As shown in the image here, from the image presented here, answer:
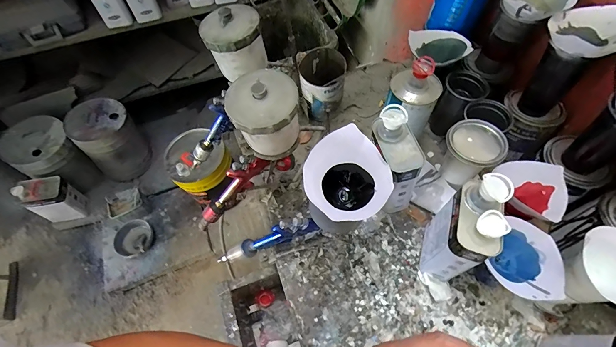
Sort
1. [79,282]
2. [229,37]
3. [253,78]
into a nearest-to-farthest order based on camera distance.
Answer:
1. [253,78]
2. [229,37]
3. [79,282]

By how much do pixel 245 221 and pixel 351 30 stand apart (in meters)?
0.989

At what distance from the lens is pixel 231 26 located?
484 mm

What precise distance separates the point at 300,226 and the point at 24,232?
1.541 meters

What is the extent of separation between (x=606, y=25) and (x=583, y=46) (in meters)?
0.079

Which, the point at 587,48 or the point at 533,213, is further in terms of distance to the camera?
the point at 533,213

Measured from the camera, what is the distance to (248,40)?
1.588ft

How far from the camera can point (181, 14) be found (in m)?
1.279

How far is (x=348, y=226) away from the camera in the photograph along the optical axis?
45.4 centimetres

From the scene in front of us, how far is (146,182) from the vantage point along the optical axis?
1.549 m

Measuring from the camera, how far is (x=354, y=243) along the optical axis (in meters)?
0.597

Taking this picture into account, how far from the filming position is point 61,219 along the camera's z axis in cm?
138.0

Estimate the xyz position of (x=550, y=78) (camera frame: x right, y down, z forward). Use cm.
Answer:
(41.4, -16.2, 51.5)

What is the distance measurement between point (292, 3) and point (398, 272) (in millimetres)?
1210

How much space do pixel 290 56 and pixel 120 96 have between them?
121.2 cm

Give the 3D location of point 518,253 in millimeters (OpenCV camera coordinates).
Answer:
(358, 135, 512)

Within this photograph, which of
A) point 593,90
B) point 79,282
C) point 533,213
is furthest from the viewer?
point 79,282

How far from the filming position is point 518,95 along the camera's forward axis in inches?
23.52

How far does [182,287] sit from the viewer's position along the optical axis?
1.385 meters

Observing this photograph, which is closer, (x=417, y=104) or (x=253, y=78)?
(x=253, y=78)

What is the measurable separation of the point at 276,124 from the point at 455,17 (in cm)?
49.8

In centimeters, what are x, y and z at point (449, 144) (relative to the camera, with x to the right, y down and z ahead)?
(24.7, -4.9, 52.3)

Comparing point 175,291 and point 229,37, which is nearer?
point 229,37
